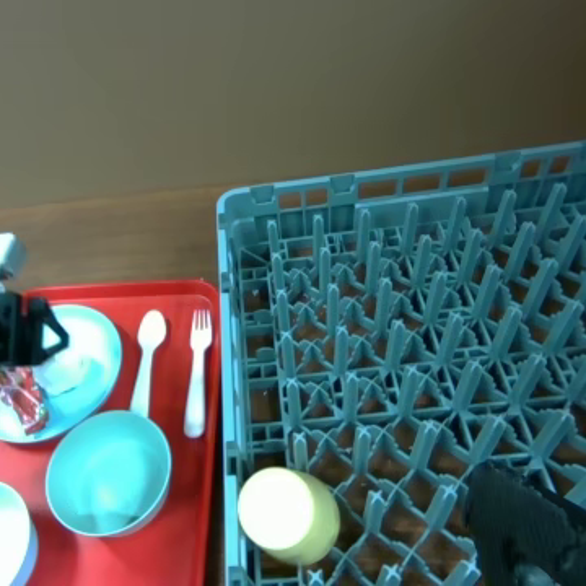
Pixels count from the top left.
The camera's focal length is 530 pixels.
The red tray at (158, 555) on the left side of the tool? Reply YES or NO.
YES

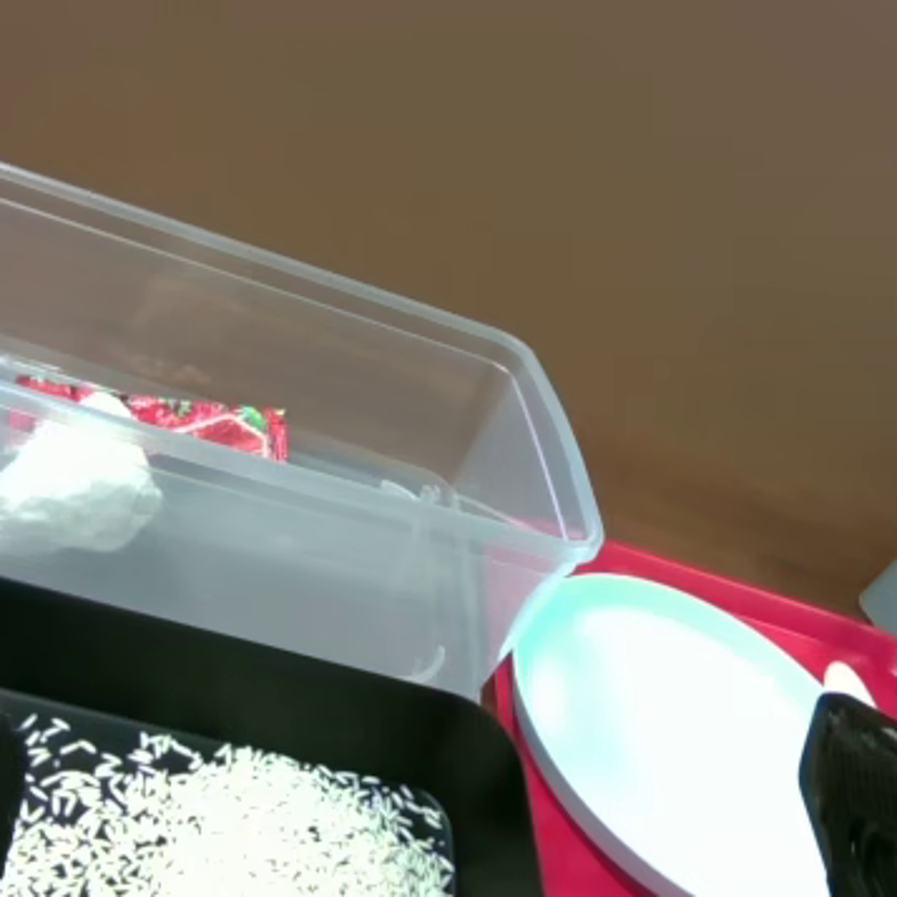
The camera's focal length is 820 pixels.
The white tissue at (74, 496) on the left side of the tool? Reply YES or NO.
YES

